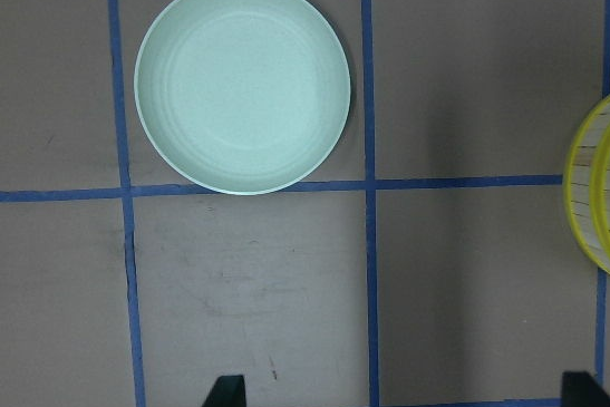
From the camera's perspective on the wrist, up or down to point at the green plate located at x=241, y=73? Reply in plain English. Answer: In this camera frame, the fingers aim at the green plate once they move up.
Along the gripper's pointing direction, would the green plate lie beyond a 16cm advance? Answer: yep
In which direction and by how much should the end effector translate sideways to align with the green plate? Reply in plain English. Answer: With respect to the gripper tips, the lateral displacement of the green plate is 12.8cm to the left.
